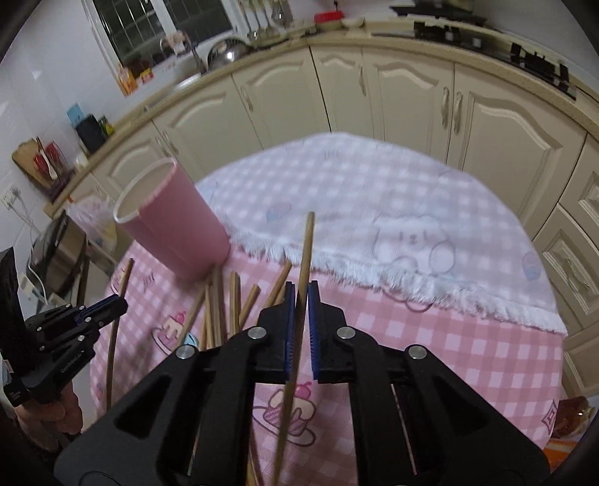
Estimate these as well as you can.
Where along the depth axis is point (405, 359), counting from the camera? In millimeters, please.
64
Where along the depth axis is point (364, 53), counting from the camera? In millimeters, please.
663
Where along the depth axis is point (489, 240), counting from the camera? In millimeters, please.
163
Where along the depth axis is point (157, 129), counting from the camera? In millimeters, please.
854
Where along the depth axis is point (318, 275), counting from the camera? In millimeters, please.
198
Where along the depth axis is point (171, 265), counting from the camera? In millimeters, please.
203
